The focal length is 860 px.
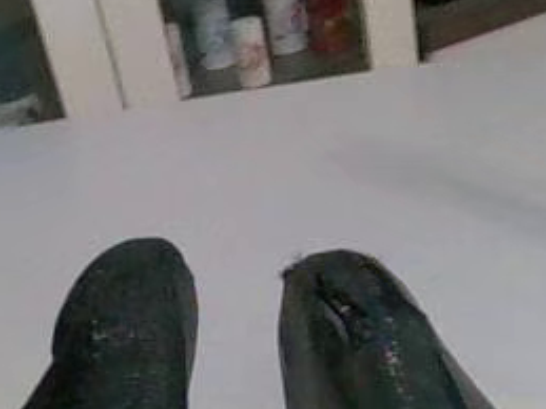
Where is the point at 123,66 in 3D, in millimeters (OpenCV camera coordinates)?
(-170, -155, 955)

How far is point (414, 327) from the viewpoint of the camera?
77 millimetres

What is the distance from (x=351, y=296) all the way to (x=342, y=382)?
1.0cm

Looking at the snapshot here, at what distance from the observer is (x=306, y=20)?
3.746 ft

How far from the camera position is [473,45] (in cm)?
117.9

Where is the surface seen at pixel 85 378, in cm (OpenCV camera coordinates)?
(-1.5, 1.4, 6.8)

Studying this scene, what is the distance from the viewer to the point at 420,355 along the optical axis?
7.3 cm

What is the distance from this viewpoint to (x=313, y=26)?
3.742 ft

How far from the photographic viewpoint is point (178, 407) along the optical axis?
6.9 centimetres

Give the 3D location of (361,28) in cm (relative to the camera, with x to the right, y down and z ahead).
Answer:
(10.7, -21.8, 109.1)

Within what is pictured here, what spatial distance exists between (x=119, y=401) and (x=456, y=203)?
40.7 cm

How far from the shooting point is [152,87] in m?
0.98

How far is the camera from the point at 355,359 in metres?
0.07

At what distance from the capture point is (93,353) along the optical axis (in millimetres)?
71
